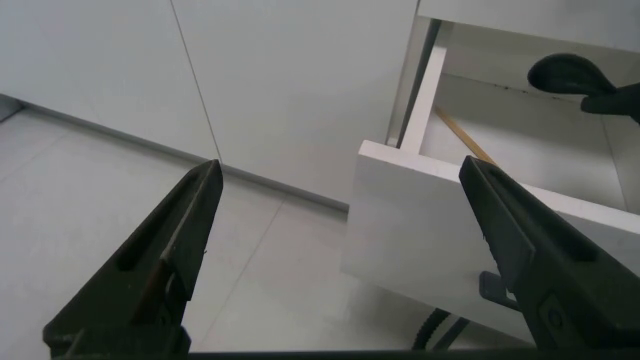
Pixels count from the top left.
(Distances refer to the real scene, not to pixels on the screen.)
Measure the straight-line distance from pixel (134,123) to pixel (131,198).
The estimated distance from pixel (131,198) to pixel (134,123) is 194 mm.

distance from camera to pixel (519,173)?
In this image, the depth of pixel (519,173) is roughly 457 mm.

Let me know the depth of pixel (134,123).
The distance from the camera to pixel (134,123) is 807 mm.

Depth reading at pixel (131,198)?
In camera coordinates, pixel (131,198) has a depth of 842 mm.

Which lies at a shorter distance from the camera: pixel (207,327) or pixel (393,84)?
Looking at pixel (207,327) and pixel (393,84), what sits nearer the lens is pixel (393,84).

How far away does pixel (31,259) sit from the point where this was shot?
The image puts pixel (31,259) at a depth of 736 mm.

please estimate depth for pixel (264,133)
The range from the camera to pixel (264,133) is 635 mm.

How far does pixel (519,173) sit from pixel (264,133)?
A string stretched from pixel (264,133) to pixel (519,173) would measure 439 mm.

